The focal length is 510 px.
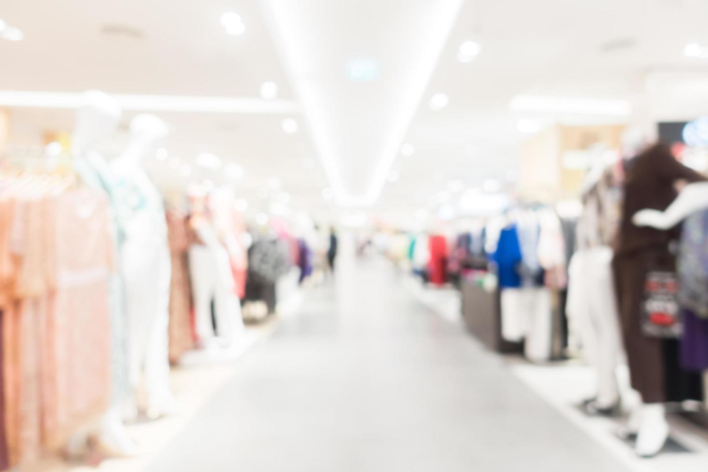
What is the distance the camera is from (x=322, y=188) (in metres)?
16.8

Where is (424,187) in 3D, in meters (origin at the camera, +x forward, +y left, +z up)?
(15.75, -2.17, 1.51)

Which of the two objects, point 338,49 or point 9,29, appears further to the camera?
point 338,49

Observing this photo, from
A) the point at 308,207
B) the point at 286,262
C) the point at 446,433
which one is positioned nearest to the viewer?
the point at 446,433

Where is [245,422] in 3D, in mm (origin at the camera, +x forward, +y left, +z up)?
(2846, 606, -1039)

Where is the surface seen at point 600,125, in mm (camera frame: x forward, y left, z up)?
(5352, -2587, 1156)

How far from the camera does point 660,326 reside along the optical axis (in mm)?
2340

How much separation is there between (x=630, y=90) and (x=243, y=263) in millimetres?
4607

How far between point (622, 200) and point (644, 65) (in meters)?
3.08

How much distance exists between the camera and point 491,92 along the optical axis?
5.60m

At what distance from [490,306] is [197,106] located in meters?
4.33

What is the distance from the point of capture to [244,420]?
9.41 ft

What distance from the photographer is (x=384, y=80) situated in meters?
6.45

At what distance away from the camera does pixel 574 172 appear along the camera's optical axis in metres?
5.38

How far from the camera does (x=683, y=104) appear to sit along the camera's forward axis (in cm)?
455

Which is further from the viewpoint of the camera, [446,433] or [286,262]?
[286,262]

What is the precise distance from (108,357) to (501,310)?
3342 millimetres

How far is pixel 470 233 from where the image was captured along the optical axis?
7.58m

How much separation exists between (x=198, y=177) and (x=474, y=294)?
3.03 meters

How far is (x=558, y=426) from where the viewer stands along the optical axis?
2.76 metres

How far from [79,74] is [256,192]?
11.3 m

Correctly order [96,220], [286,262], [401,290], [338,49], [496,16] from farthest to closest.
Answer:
[401,290]
[286,262]
[338,49]
[496,16]
[96,220]

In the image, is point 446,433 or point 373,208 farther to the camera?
point 373,208
